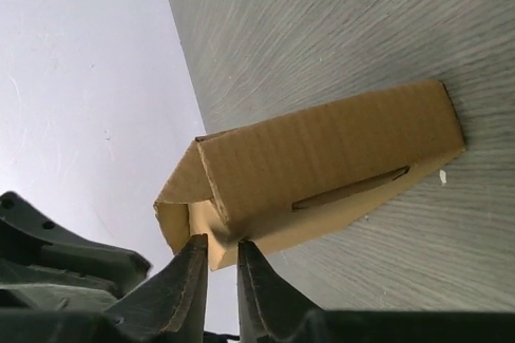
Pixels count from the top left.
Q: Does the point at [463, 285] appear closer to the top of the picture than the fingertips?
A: No
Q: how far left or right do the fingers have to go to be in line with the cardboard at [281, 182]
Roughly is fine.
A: Right 2 cm
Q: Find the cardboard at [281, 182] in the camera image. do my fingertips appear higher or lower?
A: Lower
